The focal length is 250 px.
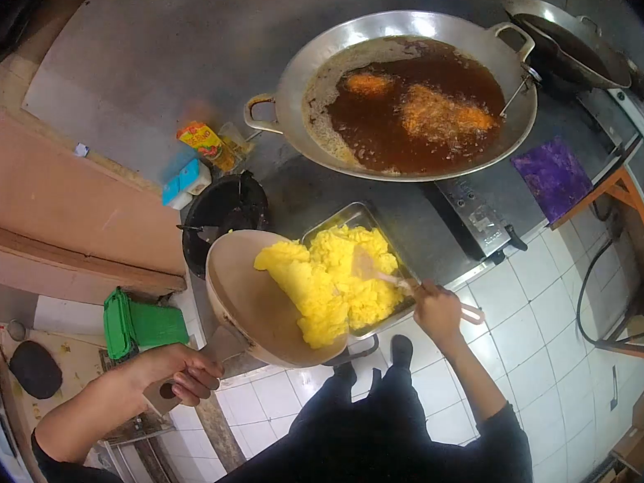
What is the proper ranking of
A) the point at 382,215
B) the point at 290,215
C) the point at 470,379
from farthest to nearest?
the point at 290,215 → the point at 382,215 → the point at 470,379

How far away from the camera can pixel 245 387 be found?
4.899ft

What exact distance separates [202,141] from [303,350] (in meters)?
0.688

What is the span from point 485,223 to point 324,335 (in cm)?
44.2

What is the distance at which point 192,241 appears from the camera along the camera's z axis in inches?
26.86

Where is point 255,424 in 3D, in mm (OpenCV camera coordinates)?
(-480, 1293, 1402)

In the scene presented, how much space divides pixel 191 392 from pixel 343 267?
0.467 m

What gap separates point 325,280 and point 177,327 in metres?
1.516

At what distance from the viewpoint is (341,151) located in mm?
456

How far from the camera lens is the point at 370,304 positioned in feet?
1.867

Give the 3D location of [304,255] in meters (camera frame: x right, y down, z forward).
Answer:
(-0.040, 0.032, 0.565)

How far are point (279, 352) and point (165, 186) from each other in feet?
2.573

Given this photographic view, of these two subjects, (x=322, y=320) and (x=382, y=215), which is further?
(x=382, y=215)

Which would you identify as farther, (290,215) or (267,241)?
(290,215)

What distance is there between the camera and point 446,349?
1.189 ft

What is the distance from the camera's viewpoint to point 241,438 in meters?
1.429

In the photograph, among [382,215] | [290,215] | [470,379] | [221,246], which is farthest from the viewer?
[290,215]

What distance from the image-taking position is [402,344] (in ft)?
3.765

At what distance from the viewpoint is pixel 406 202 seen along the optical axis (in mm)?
633

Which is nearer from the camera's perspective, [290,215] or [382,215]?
[382,215]

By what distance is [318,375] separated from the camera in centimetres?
135.0

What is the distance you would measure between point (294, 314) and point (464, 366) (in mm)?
364

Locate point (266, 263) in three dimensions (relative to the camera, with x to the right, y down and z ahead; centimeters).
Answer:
(-12.1, 4.8, 54.3)
